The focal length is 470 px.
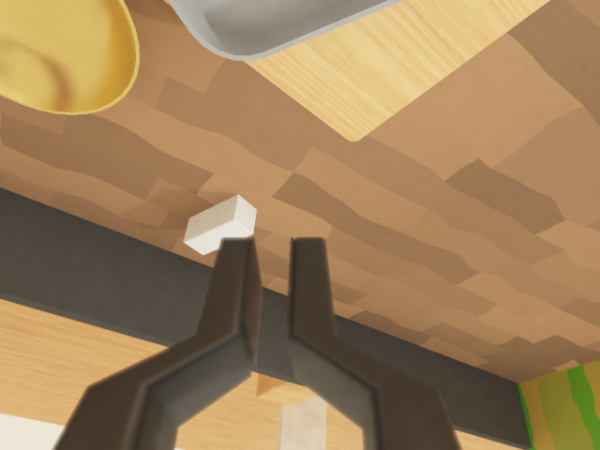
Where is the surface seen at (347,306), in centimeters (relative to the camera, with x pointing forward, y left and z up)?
(79.8, -8.0, -13.7)

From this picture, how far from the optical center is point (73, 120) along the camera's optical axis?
1.661 feet

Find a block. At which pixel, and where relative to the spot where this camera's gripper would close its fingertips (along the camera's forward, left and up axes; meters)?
(220, 224), offset (0.456, 0.090, 0.010)

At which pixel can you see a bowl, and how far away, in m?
(67, 53), 0.434 m

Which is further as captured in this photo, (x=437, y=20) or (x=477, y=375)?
(x=477, y=375)

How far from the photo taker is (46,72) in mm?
437

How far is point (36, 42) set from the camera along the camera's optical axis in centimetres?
42.7

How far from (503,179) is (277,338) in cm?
40.1

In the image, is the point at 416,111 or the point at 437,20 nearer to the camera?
the point at 437,20

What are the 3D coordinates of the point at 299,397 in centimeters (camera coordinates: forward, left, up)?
(150.5, 0.1, -55.1)

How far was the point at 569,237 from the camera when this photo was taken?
2.032 ft

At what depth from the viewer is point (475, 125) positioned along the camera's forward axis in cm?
48.2

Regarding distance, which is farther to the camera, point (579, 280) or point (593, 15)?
point (579, 280)

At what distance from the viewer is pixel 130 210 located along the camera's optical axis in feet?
2.05

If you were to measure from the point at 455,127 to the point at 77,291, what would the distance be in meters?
0.49

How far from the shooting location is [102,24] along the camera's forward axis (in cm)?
41.0

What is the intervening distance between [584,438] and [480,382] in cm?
19.8

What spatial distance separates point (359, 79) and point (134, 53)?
0.20m

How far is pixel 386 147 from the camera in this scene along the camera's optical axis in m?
0.51
